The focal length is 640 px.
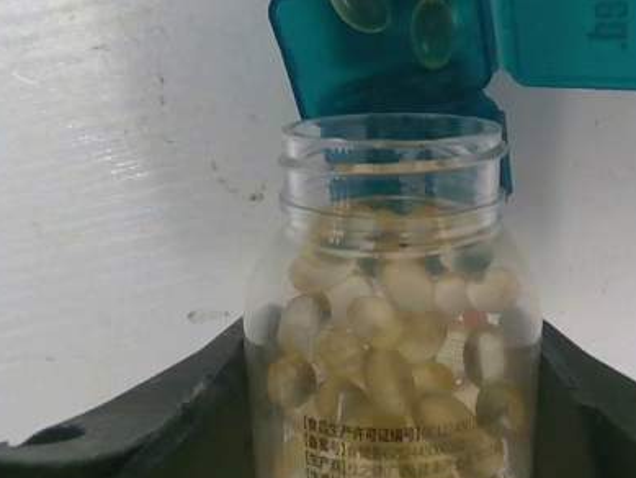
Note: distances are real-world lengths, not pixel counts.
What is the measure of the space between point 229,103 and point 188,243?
0.04 meters

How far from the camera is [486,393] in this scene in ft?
0.31

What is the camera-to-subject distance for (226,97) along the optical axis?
0.14m

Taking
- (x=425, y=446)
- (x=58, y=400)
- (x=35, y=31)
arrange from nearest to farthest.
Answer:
(x=425, y=446)
(x=35, y=31)
(x=58, y=400)

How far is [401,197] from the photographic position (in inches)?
3.73

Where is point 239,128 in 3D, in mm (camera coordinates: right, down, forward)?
(-18, -25, 150)

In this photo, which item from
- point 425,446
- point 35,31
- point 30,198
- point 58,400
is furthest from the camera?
point 58,400

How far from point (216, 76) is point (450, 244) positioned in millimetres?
73

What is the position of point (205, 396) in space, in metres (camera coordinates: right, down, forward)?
(-0.016, 0.022, 0.092)

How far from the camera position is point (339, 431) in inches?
3.73

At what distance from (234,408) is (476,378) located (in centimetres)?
3.8

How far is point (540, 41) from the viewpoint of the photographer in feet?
0.36

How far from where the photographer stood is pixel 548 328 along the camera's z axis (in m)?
0.12

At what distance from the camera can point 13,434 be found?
0.21 m

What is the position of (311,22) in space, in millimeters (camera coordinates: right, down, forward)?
(-1, -39, 116)

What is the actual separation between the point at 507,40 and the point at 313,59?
0.04 metres

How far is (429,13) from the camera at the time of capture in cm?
11.4

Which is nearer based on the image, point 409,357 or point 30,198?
point 409,357

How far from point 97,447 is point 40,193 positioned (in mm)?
104

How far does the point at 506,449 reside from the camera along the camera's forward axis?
0.319 ft

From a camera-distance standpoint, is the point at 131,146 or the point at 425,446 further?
the point at 131,146
